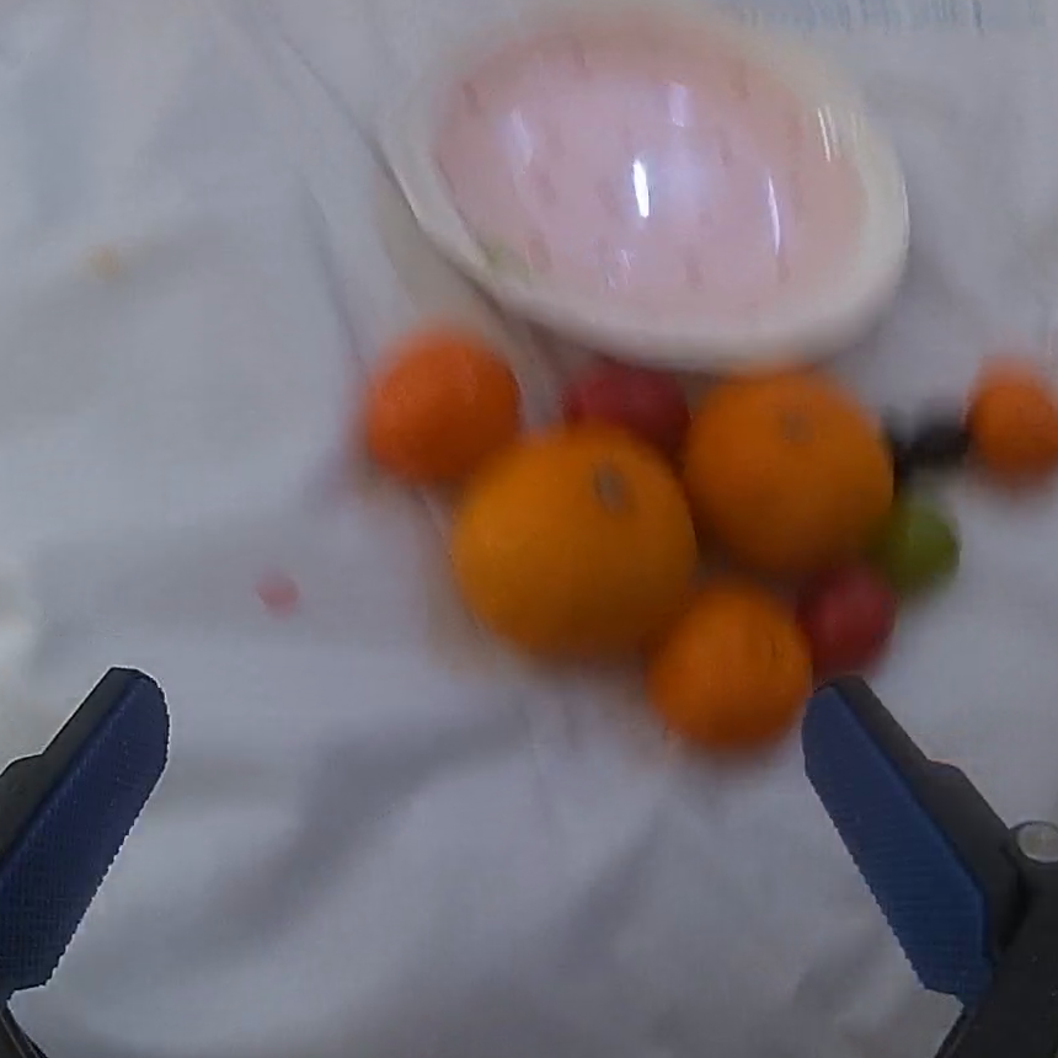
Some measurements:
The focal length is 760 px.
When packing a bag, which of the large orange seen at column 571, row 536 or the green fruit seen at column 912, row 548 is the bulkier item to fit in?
the large orange
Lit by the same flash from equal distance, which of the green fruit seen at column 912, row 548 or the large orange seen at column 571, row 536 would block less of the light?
the green fruit
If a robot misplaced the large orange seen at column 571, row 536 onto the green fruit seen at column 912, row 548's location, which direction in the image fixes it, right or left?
left
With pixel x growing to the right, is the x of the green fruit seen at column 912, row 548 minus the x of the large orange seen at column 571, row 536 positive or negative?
positive
